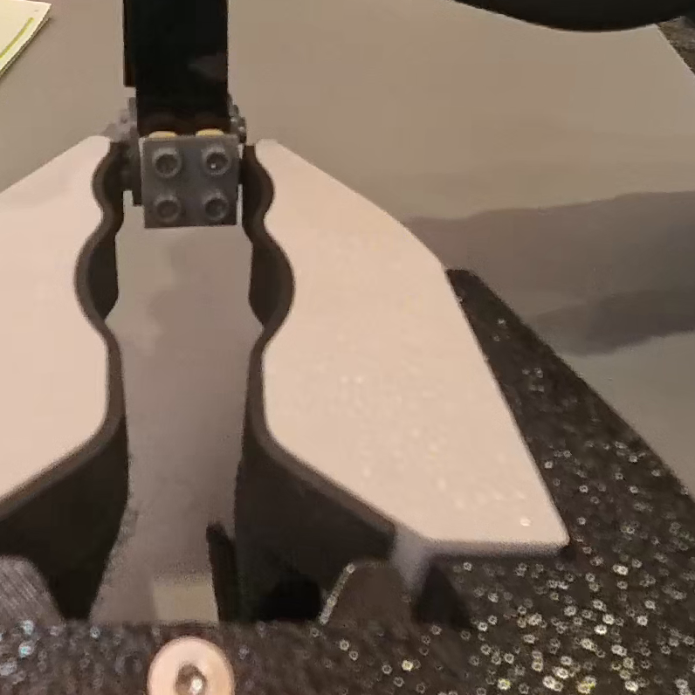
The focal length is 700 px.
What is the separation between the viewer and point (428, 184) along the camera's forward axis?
11.99 inches

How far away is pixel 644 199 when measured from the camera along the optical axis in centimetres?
33.9

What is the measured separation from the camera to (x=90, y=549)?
78 millimetres

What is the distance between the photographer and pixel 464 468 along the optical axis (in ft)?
0.25
